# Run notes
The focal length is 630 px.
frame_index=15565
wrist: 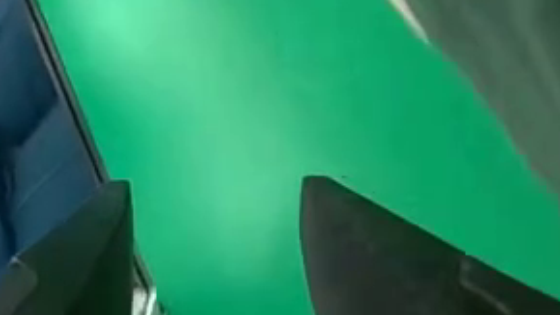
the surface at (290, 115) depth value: 32 centimeters
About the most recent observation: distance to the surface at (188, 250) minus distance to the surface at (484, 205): 12 centimeters
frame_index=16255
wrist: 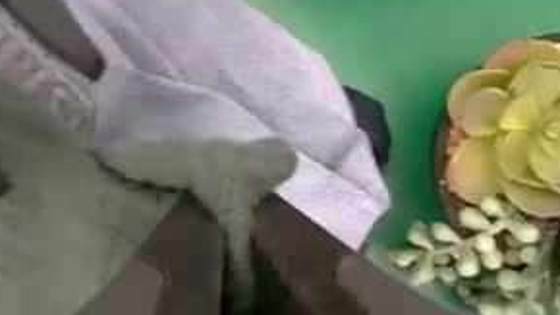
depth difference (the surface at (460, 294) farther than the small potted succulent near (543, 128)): 5 centimeters
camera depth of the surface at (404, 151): 32 centimeters
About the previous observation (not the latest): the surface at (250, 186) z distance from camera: 35 centimeters
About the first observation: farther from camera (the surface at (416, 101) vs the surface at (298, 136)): The surface at (298, 136)
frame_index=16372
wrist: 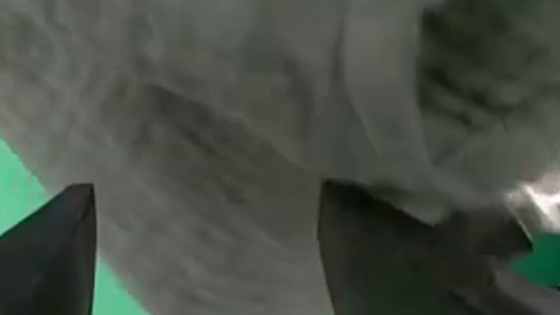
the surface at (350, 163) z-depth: 10 centimeters
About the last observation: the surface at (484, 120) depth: 11 centimeters
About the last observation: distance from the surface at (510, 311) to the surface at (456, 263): 1 centimeter
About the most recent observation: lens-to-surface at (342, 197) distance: 10 centimeters
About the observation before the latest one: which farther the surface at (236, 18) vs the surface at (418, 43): The surface at (418, 43)
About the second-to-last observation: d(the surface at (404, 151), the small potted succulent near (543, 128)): 8 centimeters
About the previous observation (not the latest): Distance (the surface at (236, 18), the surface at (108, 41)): 6 centimeters
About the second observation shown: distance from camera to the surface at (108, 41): 21 centimeters
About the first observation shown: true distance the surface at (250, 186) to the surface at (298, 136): 5 centimeters
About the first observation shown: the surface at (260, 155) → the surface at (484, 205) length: 12 centimeters
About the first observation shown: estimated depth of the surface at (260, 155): 34 centimeters
